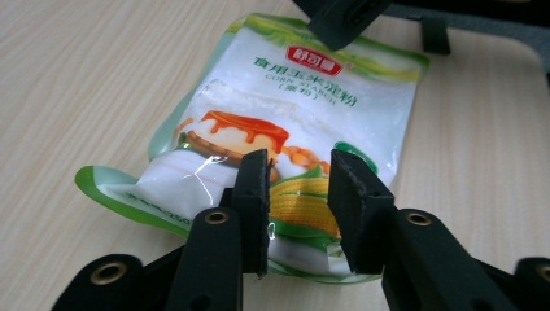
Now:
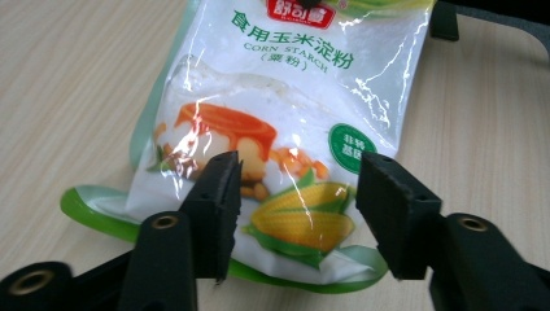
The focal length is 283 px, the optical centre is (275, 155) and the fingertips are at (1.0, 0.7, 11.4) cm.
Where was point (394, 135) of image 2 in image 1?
[392, 159]
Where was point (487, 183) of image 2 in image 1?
[489, 199]
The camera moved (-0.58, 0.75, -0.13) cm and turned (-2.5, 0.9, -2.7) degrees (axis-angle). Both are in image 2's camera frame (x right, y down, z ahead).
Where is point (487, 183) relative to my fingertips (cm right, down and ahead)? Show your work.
In image 1: (489, 199)
Lens distortion: small
With the camera's turn undone = (489, 199) rotated by (2.5, -0.9, 2.7) degrees = (479, 196)
Shift in y = 196 - 183 = 13 px
Pixels from centre = 196 - 155 = 41 px
Depth = (focal length · move down - pixels from centre · move ahead) / shift = (283 · 0.75 - 41 · (-0.13)) / 13 = (212.25 - (-5.33)) / 13 = 217.58 / 13 = 16.7 cm
Right of the camera ≈ 12.7 cm
Down from the camera ≈ 1.7 cm
Offset = (right, down, depth) - fingertips = (12.7, 1.7, 16.7) - (1.0, 0.7, 11.4) = (11.7, 1.0, 5.3) cm
Would the fingertips close on that exact spot? no
